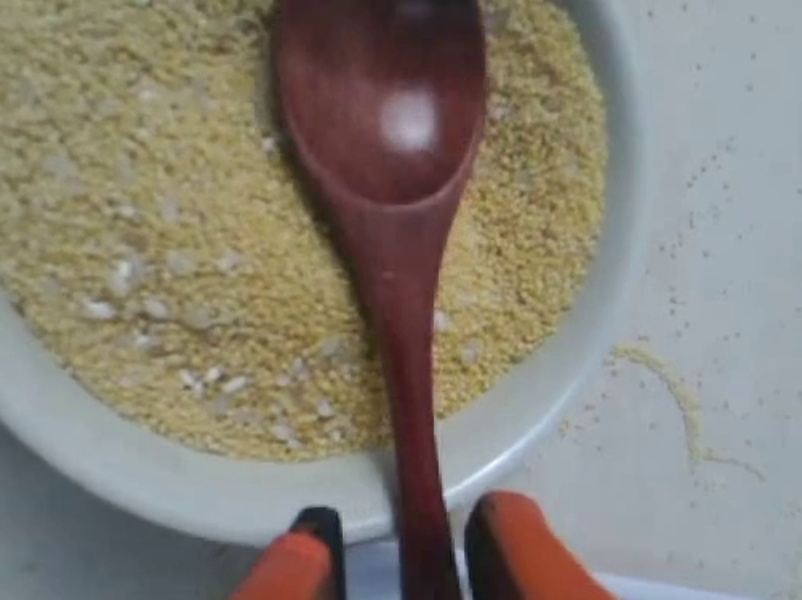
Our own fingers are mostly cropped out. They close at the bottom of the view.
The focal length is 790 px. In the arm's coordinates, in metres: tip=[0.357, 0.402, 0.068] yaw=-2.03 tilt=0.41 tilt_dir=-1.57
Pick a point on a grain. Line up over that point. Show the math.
Grain: pixel (157, 247)
Spot straight below the gripper: (386, 539)
Error right in the picture: about -0.033 m
Error up in the picture: about 0.047 m
Picture right, in the arm's axes = (cos(yaw), sin(yaw)) = (cos(-2.03), sin(-2.03)) = (-0.443, -0.896)
Picture up, in the arm's axes = (-sin(yaw), cos(yaw)) = (0.896, -0.443)
Move = error right * picture right + error up * picture up = -0.033 * (-0.443, -0.896) + 0.047 * (0.896, -0.443) = (0.057, 0.009) m
Goal = tip + move = (0.357, 0.402) + (0.057, 0.009) = (0.414, 0.411) m
Length of the move = sqrt(0.057^2 + 0.009^2) = 0.058 m
Lined up to begin with (within 0.02 m)? 0.058 >= 0.02, so no
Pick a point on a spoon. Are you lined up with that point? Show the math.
Spoon: pixel (381, 79)
Spot straight below the gripper: (386, 539)
Error right in the picture: about 0.004 m
Error up in the picture: about 0.077 m
Picture right, in the arm's axes = (cos(yaw), sin(yaw)) = (cos(-2.03), sin(-2.03)) = (-0.443, -0.896)
Picture up, in the arm's axes = (-sin(yaw), cos(yaw)) = (0.896, -0.443)
Move = error right * picture right + error up * picture up = 0.004 * (-0.443, -0.896) + 0.077 * (0.896, -0.443) = (0.067, -0.038) m
Goal = tip + move = (0.357, 0.402) + (0.067, -0.038) = (0.424, 0.364) m
Length of the move = sqrt(0.067^2 + (-0.038)^2) = 0.077 m
Lined up (within 0.02 m)? 0.077 >= 0.02, so no
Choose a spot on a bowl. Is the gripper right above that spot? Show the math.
Bowl: pixel (213, 496)
Spot straight below the gripper: (386, 539)
Error right in the picture: about -0.026 m
Error up in the picture: about 0.006 m
Picture right, in the arm's axes = (cos(yaw), sin(yaw)) = (cos(-2.03), sin(-2.03)) = (-0.443, -0.896)
Picture up, in the arm's axes = (-sin(yaw), cos(yaw)) = (0.896, -0.443)
Move = error right * picture right + error up * picture up = -0.026 * (-0.443, -0.896) + 0.006 * (0.896, -0.443) = (0.017, 0.021) m
Goal = tip + move = (0.357, 0.402) + (0.017, 0.021) = (0.374, 0.423) m
Length of the move = sqrt(0.017^2 + 0.021^2) = 0.027 m
Lined up (within 0.02 m)? 0.027 >= 0.02, so no
